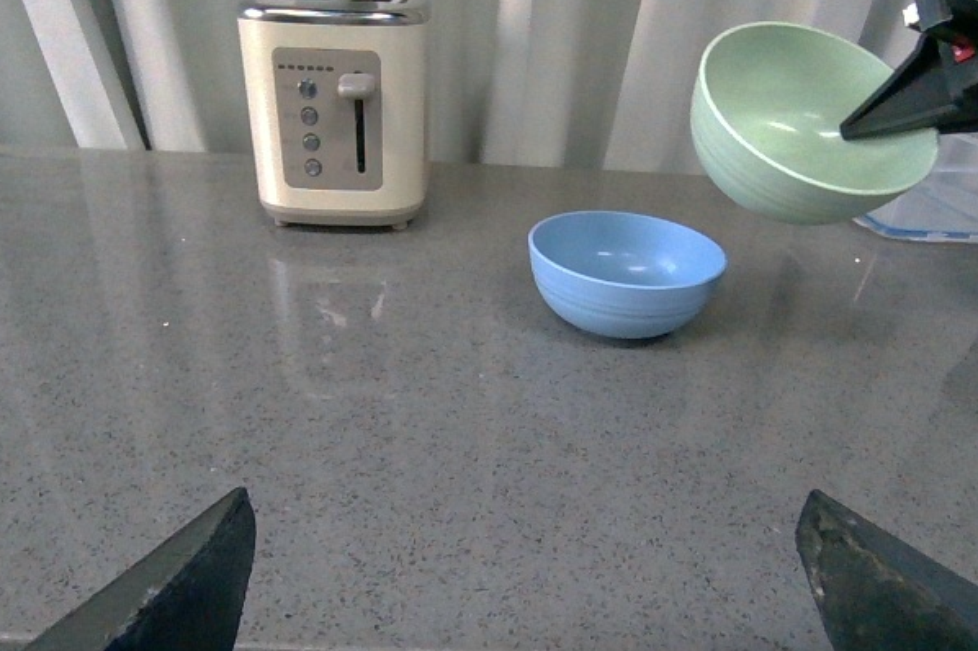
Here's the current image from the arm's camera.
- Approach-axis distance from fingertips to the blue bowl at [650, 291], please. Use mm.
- Roughly 283 millimeters.
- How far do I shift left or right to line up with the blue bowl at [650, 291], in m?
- 0.105 meters to the right, approximately.
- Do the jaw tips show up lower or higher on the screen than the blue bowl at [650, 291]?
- The jaw tips are lower in the image.
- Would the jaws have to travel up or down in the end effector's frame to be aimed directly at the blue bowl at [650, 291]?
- Go down.
